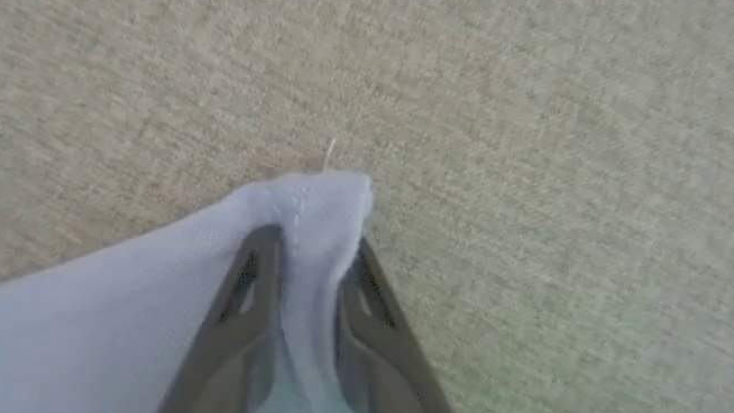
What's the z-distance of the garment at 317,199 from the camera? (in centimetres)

10.0 cm.

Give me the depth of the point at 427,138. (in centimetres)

10.8 cm.

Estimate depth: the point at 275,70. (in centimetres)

10.3 cm.

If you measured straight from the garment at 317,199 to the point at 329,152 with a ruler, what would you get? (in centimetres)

1.0 cm.

